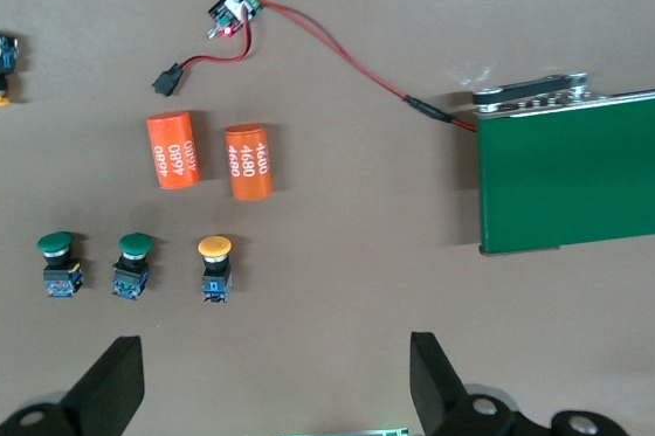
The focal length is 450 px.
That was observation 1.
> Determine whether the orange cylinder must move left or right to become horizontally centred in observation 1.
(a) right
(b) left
a
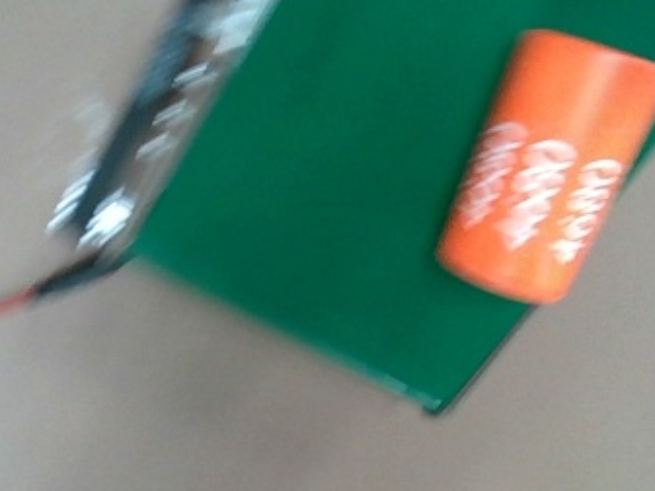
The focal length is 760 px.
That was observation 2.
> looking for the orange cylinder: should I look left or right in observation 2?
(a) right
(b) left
a
